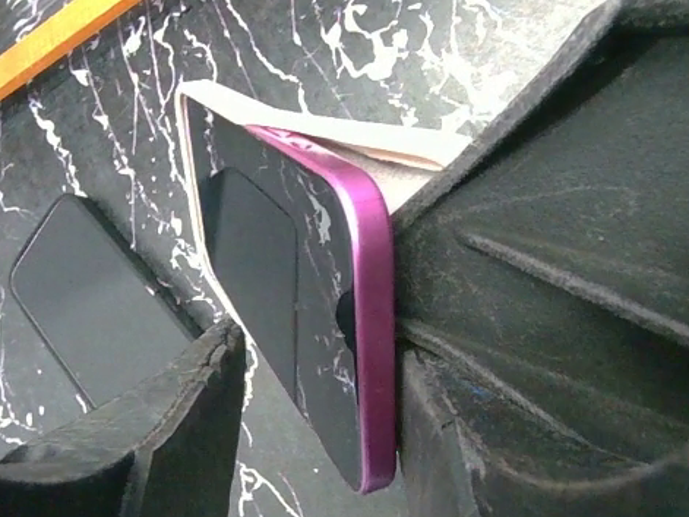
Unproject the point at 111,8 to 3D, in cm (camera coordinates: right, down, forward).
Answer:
(-12.2, -13.1, 32.6)

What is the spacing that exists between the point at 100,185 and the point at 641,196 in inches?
12.74

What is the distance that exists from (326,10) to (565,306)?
0.24m

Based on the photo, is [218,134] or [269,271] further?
[218,134]

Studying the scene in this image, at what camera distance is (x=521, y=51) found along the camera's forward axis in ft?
0.86

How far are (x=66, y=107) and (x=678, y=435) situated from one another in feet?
1.21

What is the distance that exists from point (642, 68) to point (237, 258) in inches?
4.77

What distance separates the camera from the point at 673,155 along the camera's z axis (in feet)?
0.26

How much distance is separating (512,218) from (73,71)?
0.34 m

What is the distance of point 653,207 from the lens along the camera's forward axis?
0.277ft

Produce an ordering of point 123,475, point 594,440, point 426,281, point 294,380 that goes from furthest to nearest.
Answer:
point 294,380 → point 426,281 → point 594,440 → point 123,475

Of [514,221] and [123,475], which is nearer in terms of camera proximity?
[123,475]

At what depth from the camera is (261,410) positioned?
0.30m

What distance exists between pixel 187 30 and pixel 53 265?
0.492ft

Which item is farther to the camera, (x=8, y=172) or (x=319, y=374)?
(x=8, y=172)

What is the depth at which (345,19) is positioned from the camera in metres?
0.30

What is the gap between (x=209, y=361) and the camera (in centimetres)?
11.4

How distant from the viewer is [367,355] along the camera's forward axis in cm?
11.4

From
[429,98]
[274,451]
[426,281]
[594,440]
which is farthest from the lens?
[274,451]

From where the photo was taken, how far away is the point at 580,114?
0.09 m

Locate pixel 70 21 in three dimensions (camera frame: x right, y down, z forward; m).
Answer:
(-0.148, -0.128, 0.337)

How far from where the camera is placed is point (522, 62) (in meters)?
0.26

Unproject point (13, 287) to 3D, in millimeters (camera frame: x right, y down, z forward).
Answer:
(-193, 17, 362)
